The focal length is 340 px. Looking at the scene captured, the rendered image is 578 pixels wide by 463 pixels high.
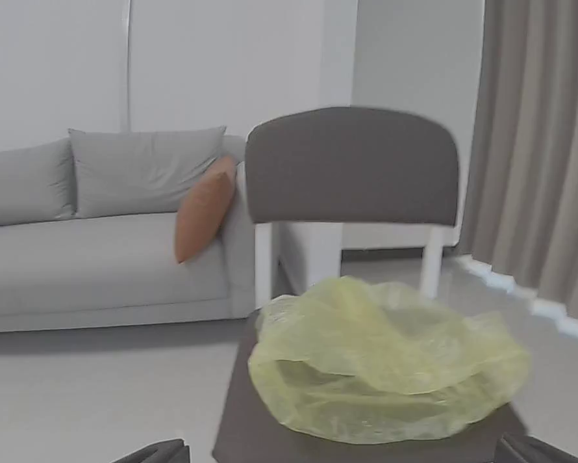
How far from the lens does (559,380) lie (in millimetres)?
932

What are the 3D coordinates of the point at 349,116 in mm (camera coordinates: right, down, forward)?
(105, -209, 596)

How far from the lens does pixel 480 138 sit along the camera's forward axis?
199.3 cm

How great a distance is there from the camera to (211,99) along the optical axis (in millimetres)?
1802

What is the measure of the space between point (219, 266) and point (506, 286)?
1676 mm

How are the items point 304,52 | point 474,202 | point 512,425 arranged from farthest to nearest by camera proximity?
point 474,202
point 304,52
point 512,425

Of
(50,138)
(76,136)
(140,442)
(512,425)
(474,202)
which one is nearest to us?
(512,425)

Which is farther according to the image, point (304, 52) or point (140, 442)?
point (304, 52)

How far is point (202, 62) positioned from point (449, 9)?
4.989 ft

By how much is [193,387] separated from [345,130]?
0.898 m

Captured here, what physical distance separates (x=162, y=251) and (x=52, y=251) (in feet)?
1.383

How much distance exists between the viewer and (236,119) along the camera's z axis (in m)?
1.849

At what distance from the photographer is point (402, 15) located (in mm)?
1760

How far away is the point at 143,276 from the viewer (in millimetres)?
1106

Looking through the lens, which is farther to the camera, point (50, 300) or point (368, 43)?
point (368, 43)

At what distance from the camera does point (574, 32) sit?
1.225 m

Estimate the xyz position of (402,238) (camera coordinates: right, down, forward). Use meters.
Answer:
(0.741, 0.036, 2.134)

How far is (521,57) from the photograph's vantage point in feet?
5.244

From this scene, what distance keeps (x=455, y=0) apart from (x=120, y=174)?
217.0 cm

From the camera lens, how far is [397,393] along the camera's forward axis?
0.296m

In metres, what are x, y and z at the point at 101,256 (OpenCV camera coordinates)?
(-0.651, 0.072, 1.101)

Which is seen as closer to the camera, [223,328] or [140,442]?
[140,442]

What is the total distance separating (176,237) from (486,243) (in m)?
1.873
